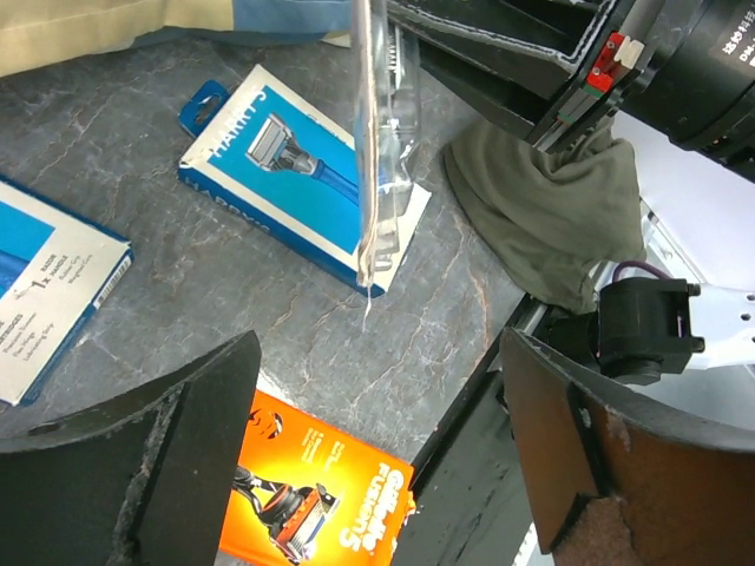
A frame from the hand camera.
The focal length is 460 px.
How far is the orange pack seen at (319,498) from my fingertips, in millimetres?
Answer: 231 millimetres
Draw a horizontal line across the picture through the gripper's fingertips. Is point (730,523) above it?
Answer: no
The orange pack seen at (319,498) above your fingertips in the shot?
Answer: no
